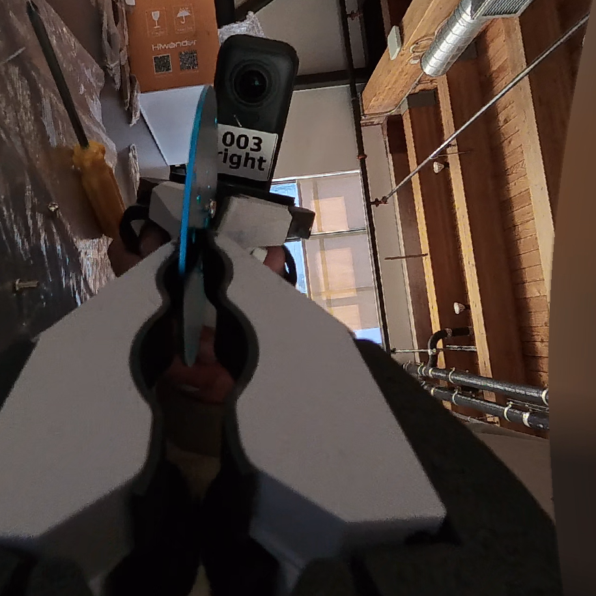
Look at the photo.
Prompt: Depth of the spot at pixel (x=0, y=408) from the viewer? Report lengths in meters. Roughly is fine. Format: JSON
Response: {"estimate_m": 0.07}

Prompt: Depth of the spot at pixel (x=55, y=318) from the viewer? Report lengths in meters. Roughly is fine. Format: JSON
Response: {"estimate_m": 0.19}

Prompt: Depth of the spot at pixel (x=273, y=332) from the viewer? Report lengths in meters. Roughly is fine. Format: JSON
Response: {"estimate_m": 0.10}

